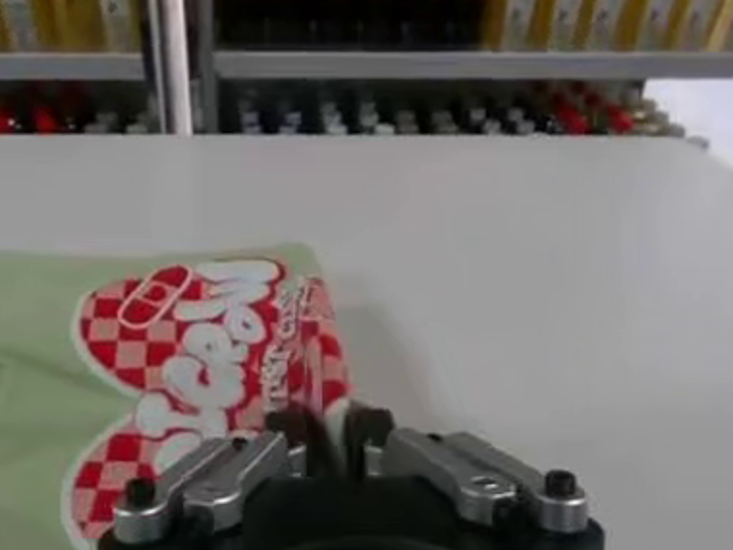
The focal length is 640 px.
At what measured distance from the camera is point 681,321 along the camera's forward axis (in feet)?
1.144

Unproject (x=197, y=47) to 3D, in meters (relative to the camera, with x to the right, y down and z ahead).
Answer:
(-0.254, -0.342, 0.946)

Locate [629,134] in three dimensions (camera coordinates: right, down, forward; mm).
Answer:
(482, -259, 1219)

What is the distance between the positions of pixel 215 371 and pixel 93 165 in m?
0.283

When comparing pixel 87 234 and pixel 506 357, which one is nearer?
pixel 506 357

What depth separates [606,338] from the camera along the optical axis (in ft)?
1.085

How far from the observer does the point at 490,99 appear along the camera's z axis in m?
1.308

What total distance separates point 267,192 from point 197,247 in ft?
0.275

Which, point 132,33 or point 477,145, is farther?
point 132,33

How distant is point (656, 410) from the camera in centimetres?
29.1

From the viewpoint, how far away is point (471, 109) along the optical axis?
4.074 ft

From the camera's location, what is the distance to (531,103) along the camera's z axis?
50.24 inches

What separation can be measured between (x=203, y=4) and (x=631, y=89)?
36.11 inches

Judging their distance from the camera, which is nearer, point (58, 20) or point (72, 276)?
point (72, 276)

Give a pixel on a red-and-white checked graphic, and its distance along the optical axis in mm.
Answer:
(197, 373), 240 mm

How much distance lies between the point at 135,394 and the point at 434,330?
0.152m

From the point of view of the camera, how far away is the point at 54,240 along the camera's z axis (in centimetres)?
36.7

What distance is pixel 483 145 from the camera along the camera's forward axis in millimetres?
531
